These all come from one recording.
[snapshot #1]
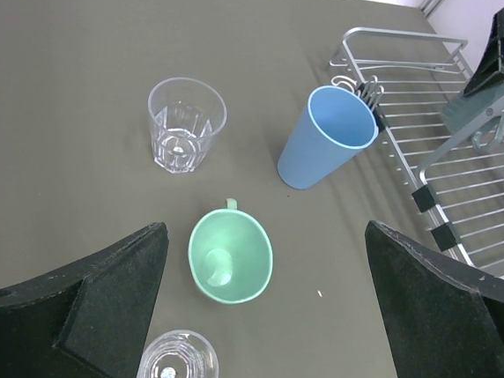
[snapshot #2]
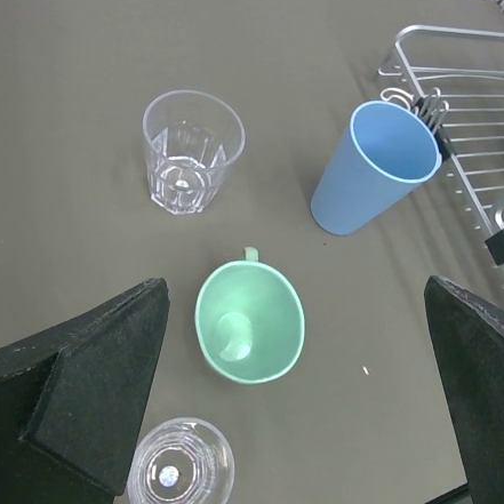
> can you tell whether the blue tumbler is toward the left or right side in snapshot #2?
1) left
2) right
2) right
